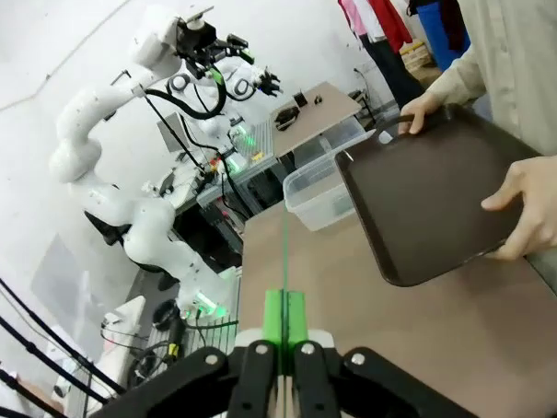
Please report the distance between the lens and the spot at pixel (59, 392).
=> Its depth is about 111.1 cm.
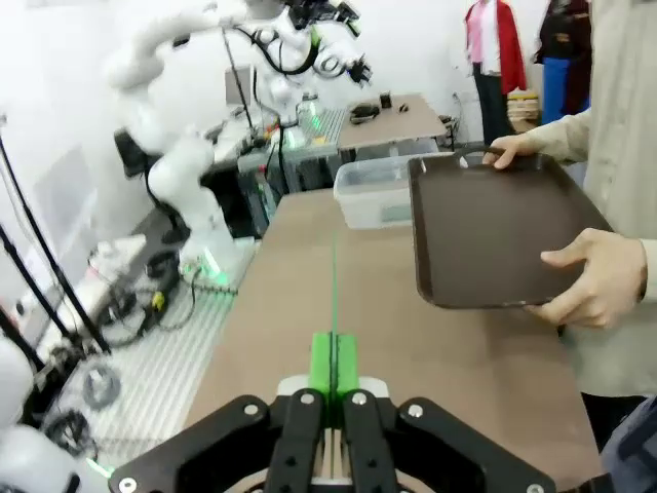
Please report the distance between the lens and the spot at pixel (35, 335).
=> Its depth is about 94.1 cm.
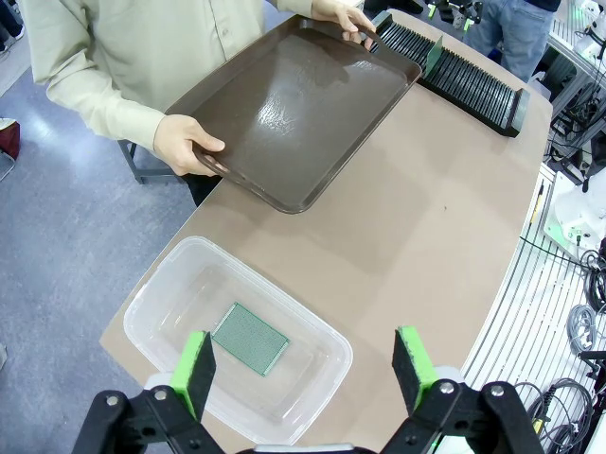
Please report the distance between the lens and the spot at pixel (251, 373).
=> Its depth is about 55.2 cm.
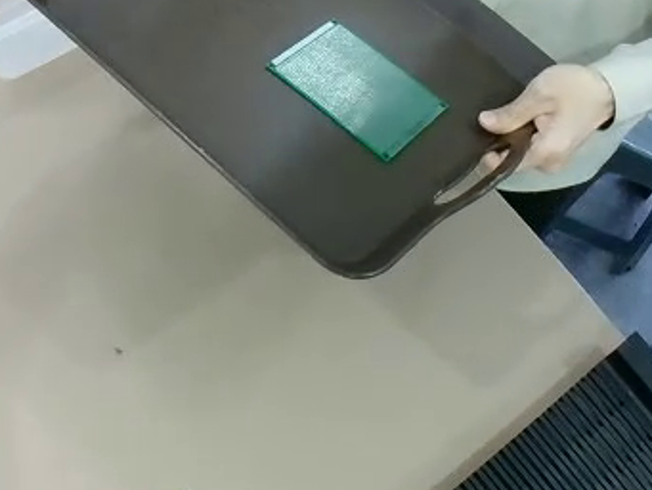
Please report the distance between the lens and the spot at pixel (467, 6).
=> Its depth is about 60.7 cm.
